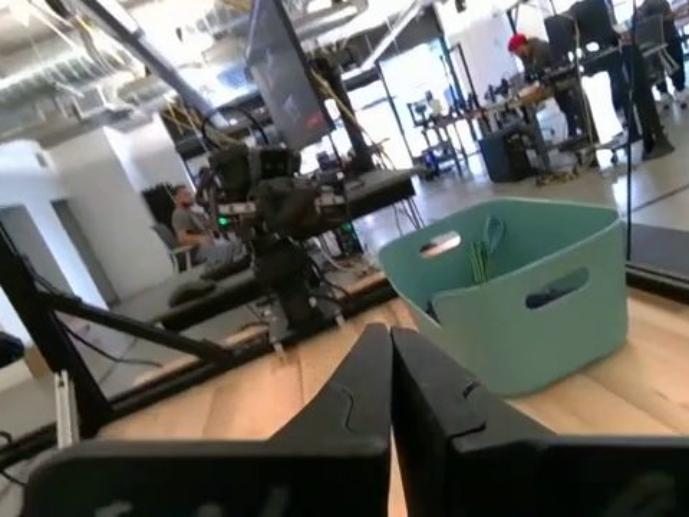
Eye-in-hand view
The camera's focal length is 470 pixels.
<question>ok so the surface at (267,43) and the surface at (68,414), which one is further away from the camera in this shot</question>
<answer>The surface at (267,43)</answer>
<question>I'd like to know the distance between the surface at (673,201) and the surface at (267,43). Roughly is fine.</question>
<answer>About 268 centimeters</answer>
<question>Where along the depth axis is the surface at (673,201), counting from the camera? Roughly is fine.</question>
<answer>About 275 centimeters</answer>
<question>Is the gap between the camera and the surface at (263,486) smaller than 7 centimeters?</question>
<answer>Yes</answer>
<question>Please determine how far apart the surface at (68,414) and the surface at (263,486) are. Roughly is fine.</question>
<answer>About 78 centimeters</answer>
